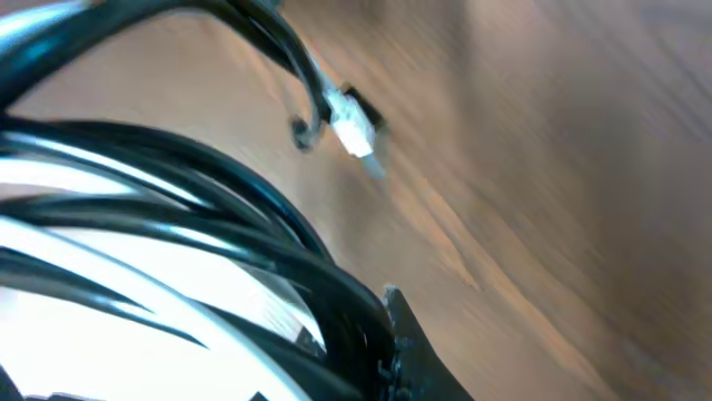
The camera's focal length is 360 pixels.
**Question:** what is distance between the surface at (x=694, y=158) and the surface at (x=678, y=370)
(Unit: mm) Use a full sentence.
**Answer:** The segment joining the surface at (x=694, y=158) and the surface at (x=678, y=370) has a length of 154 mm.

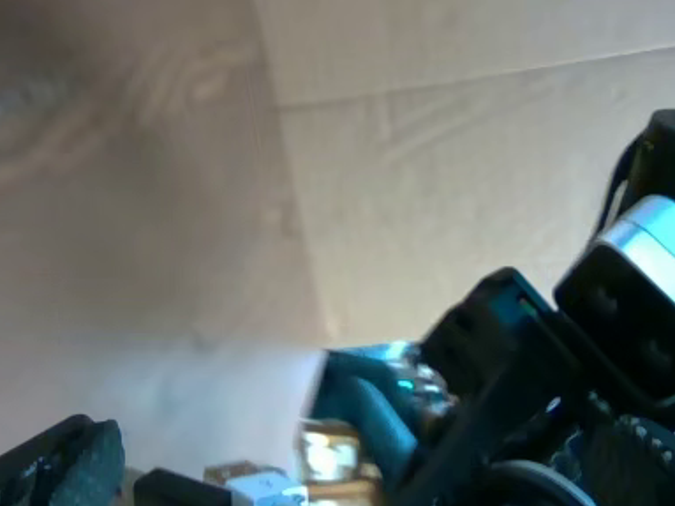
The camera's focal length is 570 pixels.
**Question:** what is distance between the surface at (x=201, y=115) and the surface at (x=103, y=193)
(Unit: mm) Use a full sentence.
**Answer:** The segment joining the surface at (x=201, y=115) and the surface at (x=103, y=193) has a length of 201 mm.

